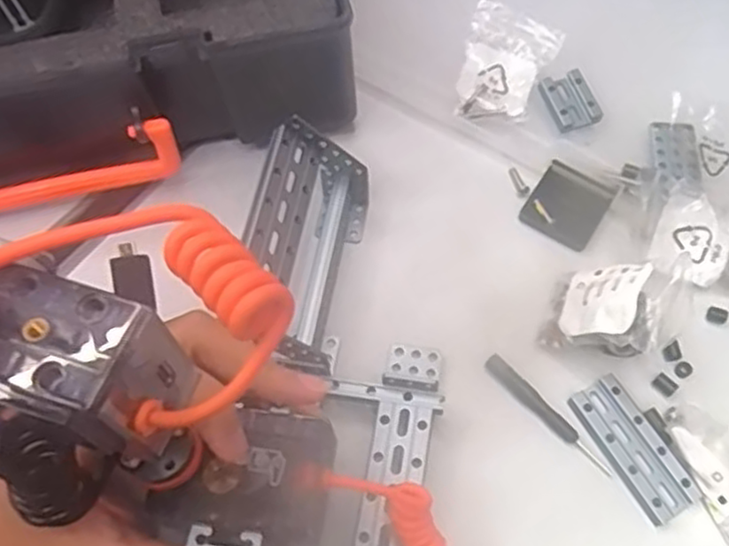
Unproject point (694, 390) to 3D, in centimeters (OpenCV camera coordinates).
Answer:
(15.2, 5.4, 31.6)

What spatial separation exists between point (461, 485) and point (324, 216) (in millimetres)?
136

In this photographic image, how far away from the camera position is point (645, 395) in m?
0.31

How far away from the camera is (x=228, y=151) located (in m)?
0.39

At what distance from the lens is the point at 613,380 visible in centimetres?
31.2

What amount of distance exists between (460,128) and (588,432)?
17.2 centimetres

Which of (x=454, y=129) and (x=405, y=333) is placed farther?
(x=454, y=129)

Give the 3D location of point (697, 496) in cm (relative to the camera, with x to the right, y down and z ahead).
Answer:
(14.1, 9.5, 28.9)

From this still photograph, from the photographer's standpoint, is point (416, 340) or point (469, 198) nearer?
point (416, 340)

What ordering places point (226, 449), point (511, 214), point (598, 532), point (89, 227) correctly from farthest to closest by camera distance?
1. point (511, 214)
2. point (598, 532)
3. point (226, 449)
4. point (89, 227)

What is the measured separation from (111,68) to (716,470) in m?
0.31

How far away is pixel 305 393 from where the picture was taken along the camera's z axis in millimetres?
250

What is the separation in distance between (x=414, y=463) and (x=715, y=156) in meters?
0.23

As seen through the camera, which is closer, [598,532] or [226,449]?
[226,449]

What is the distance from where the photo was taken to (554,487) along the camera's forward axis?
11.76 inches

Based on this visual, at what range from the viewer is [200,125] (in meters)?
0.36

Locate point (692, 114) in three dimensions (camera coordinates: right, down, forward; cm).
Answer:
(17.7, -8.6, 37.3)

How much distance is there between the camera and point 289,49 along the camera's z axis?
321 mm

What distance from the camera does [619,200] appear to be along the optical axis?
35.8 centimetres

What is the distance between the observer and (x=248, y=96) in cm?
34.7

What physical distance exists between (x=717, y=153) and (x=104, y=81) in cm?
30.4

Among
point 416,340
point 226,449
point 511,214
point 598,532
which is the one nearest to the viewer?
point 226,449

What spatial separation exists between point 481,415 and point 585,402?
47 millimetres
